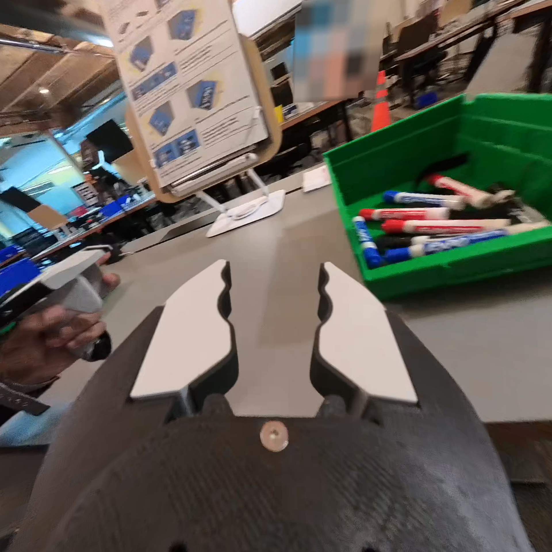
range to the point at (24, 421) (inches): 13.3
range to the point at (485, 338) (inches): 7.1
range to the point at (124, 56) (inches): 20.2
range to the point at (7, 250) (inches): 131.5
range to the point at (145, 305) (inches): 18.6
range to the point at (484, 183) (inches): 12.7
